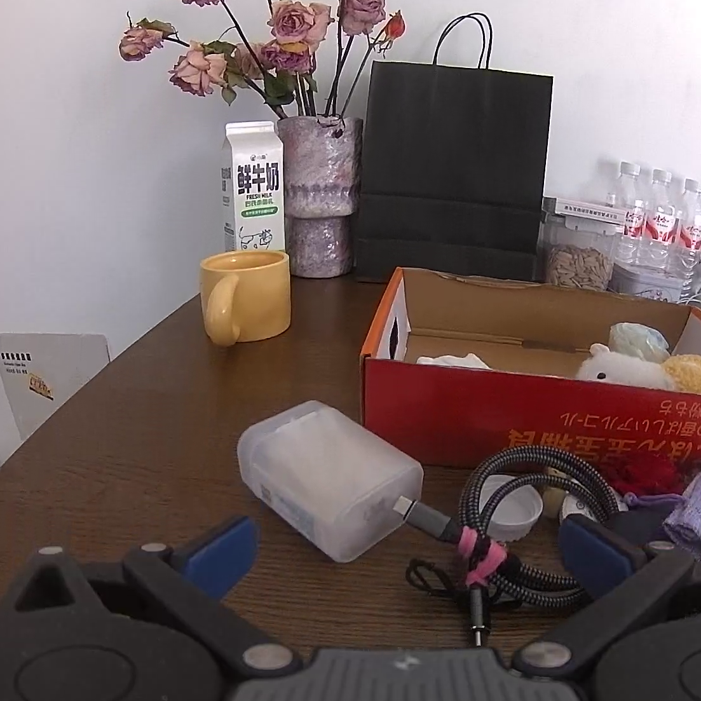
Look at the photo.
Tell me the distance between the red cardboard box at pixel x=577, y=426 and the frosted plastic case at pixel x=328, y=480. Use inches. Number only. 5.8
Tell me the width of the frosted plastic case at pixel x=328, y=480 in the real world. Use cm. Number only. 6.5
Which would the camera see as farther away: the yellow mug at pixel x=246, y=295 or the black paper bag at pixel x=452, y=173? black paper bag
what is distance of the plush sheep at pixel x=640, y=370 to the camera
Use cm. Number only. 32.9
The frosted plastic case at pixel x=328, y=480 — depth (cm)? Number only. 22.0
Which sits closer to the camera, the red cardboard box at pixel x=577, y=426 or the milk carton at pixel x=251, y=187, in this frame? red cardboard box
